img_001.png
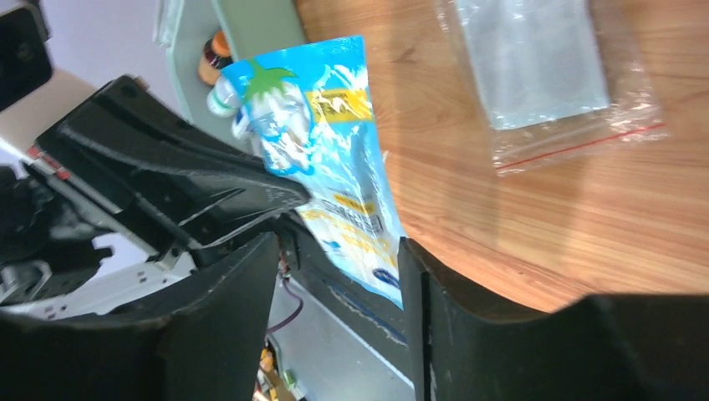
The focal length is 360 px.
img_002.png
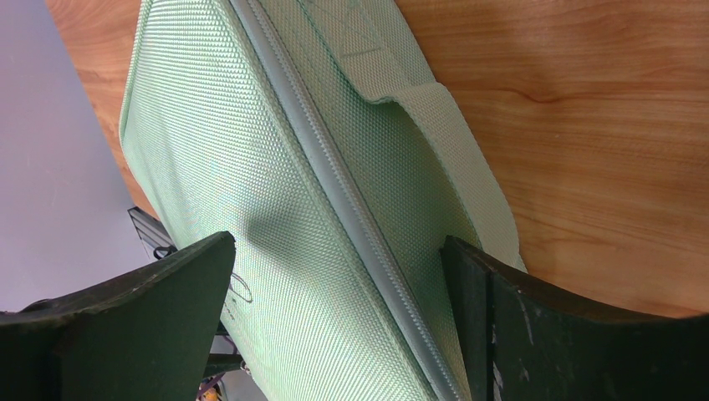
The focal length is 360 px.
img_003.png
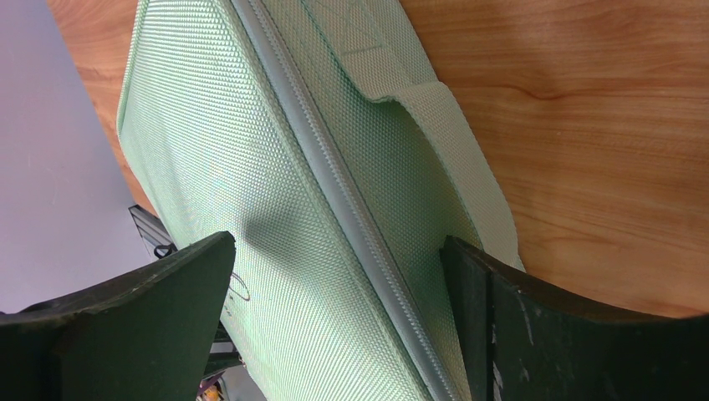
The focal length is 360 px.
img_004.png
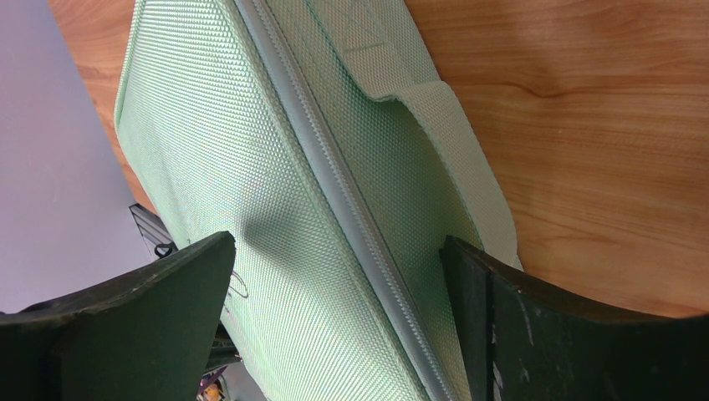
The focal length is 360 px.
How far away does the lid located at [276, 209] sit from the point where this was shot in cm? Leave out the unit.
13.6
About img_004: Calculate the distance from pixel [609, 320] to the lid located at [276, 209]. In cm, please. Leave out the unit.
10.6
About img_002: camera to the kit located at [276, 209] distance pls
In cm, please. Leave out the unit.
13.7
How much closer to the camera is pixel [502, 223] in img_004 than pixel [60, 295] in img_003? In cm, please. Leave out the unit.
58.0
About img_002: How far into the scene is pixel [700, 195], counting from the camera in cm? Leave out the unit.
12.8
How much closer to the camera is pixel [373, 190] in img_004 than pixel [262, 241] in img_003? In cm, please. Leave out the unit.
2.4
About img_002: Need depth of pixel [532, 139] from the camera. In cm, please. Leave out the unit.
15.9
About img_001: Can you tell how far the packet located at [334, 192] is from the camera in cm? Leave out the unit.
17.8
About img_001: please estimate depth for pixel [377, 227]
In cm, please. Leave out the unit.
17.5
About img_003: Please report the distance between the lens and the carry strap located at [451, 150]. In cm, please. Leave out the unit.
12.9
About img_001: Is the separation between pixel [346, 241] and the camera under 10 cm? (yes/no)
no
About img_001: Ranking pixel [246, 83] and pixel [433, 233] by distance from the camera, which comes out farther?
pixel [433, 233]
